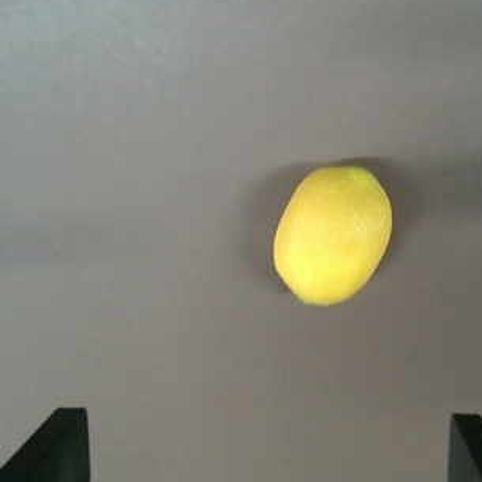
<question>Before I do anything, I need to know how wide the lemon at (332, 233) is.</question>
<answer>approximately 61 millimetres</answer>
